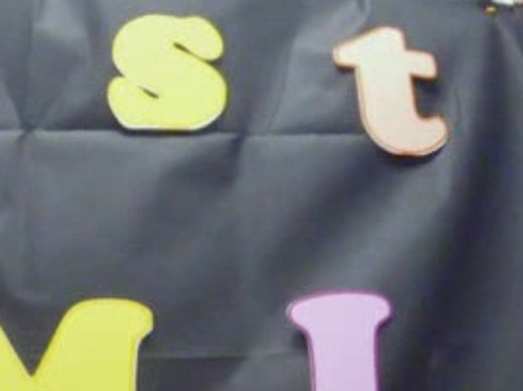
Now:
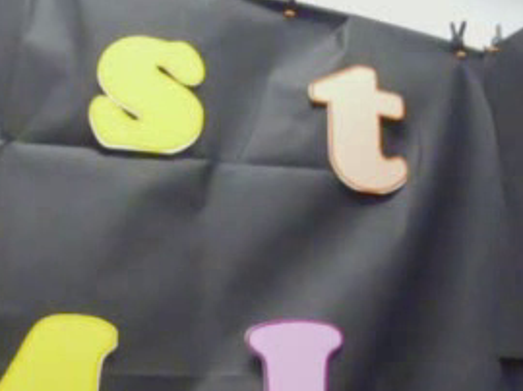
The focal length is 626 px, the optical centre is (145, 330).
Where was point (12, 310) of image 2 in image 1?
[44, 299]
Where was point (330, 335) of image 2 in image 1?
[377, 306]
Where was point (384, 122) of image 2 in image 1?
[417, 83]
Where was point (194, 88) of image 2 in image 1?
[214, 61]
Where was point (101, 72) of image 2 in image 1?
[117, 54]
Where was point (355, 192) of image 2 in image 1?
[393, 156]
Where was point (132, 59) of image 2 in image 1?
[147, 38]
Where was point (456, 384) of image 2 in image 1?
[516, 352]
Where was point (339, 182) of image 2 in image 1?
[376, 147]
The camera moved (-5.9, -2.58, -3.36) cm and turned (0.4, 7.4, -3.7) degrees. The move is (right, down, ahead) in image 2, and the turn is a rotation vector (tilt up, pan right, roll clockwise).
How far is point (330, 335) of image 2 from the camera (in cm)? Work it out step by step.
In image 1: (377, 306)
Lens distortion: too large to triangulate
Depth by eye ≈ 95.9 cm
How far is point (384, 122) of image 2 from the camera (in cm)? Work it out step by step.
In image 1: (417, 83)
Lens distortion: too large to triangulate
Depth by eye ≈ 106.1 cm
